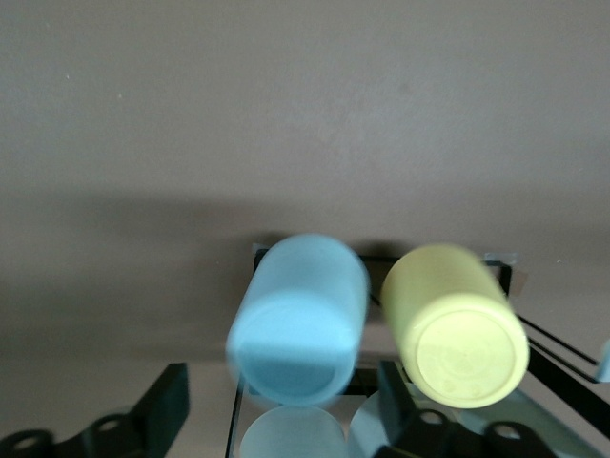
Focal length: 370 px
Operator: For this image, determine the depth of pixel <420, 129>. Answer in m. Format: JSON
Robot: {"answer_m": 0.310}
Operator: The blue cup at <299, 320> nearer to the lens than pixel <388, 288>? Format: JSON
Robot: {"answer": true}
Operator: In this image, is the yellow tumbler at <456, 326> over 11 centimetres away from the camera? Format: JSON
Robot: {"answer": true}
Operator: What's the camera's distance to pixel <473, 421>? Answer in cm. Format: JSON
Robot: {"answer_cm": 22.6}
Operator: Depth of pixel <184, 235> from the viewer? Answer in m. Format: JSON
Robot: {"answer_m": 0.309}
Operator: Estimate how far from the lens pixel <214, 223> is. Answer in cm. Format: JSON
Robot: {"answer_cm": 31.0}
